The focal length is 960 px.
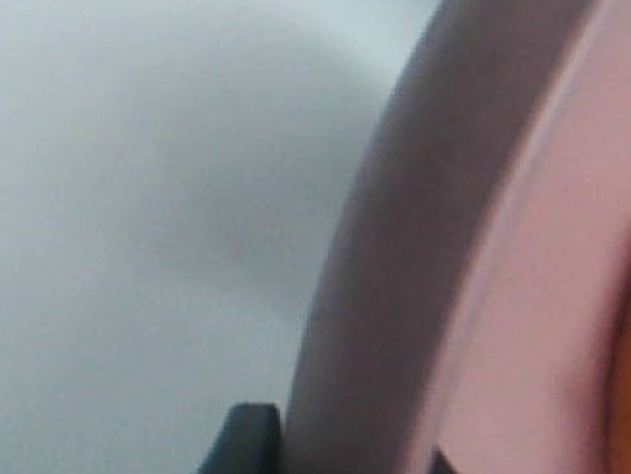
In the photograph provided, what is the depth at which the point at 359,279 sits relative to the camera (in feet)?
0.278

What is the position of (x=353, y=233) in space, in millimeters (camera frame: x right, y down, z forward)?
(3, 0, 87)

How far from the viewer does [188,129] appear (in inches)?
11.54

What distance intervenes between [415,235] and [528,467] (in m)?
0.073

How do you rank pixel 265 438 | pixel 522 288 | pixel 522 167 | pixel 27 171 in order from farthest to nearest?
pixel 27 171, pixel 522 288, pixel 265 438, pixel 522 167

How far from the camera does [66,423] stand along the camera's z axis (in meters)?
0.290

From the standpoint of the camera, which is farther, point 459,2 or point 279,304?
point 279,304

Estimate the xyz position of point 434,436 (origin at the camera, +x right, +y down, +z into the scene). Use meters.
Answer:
(0.010, 0.016, 0.079)

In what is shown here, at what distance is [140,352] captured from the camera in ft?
0.986

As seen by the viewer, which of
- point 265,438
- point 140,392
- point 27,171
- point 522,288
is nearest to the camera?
point 265,438

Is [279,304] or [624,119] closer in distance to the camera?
[624,119]

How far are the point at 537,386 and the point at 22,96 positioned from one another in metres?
0.174

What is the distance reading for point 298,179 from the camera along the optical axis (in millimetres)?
325

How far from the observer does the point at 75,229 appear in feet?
0.909

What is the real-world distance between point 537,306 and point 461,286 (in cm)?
6.4

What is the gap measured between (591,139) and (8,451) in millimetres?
209

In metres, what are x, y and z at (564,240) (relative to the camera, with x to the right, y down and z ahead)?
(0.035, 0.001, 0.135)

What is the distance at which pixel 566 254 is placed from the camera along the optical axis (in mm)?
137

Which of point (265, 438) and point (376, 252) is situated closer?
point (376, 252)

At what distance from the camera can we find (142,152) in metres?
0.285

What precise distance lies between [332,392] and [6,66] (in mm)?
198

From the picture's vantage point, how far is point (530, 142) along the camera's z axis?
0.074 m

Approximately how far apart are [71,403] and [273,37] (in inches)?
5.11
